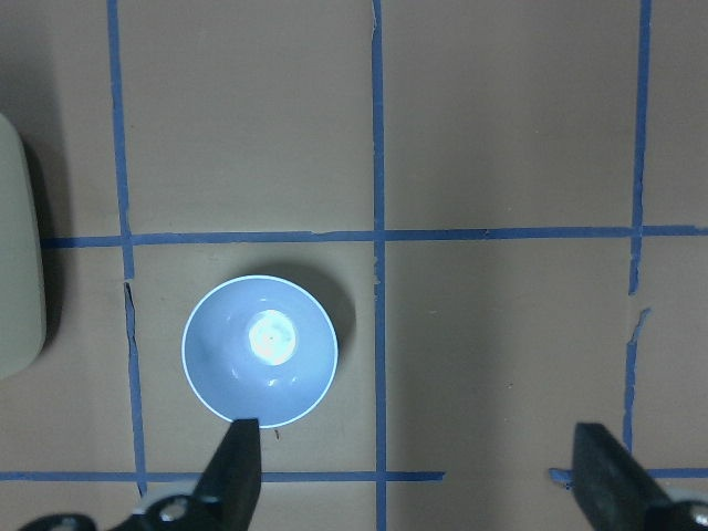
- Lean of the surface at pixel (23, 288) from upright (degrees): 16
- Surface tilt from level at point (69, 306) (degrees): 0
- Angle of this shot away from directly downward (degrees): 7
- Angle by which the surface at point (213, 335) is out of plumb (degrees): 41
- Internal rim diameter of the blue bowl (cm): 12.8
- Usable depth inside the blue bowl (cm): 4.3
